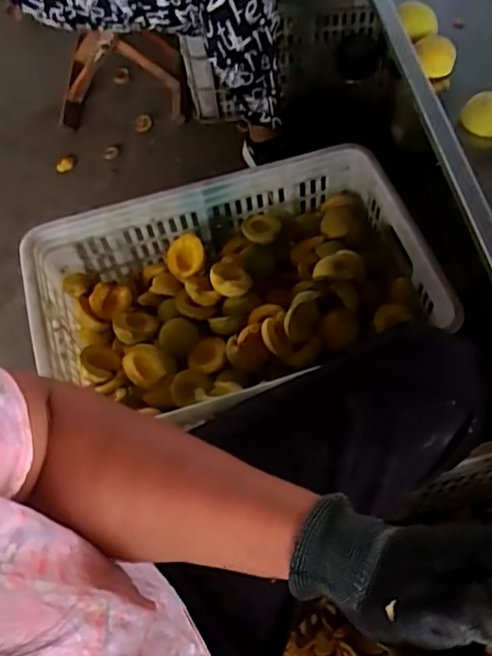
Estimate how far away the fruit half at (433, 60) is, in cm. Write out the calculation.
Endpoints: (435, 34), (435, 81)
Physical size ≈ 5.9 cm
Size in the image = 81 - 34 = 47 px
Focal length ≈ 580 px
Distance = focal length * physical size / size in the image = 580 * 5.9 / 47 = 72.8 cm
